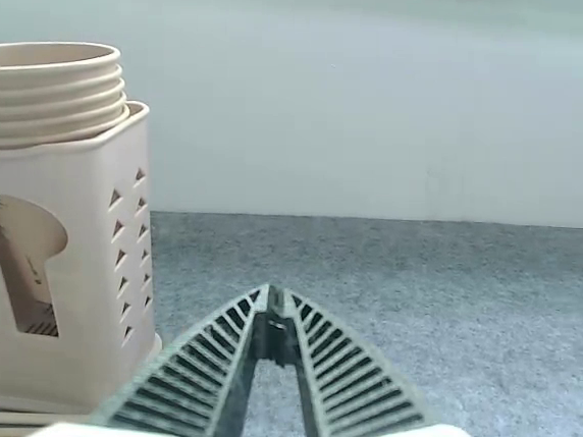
Distance between the pale wall at <377, 90> and the basket at <65, 273> please
A. 62 cm
B. 9 cm
C. 33 cm
D. 17 cm
C. 33 cm

Report the depth value at the pale wall at <377, 90>.
A. 25 cm
B. 44 cm
C. 77 cm
D. 14 cm
B. 44 cm

what is distance of the basket at <65, 273> to the camera
A. 21 cm
B. 46 cm
C. 99 cm
A. 21 cm

I'd like the distance from the camera to point <320, 92>.
A. 43 cm
B. 22 cm
A. 43 cm

Distance of point <279, 403> from the lens?
A. 12 cm
B. 18 cm
C. 27 cm
C. 27 cm

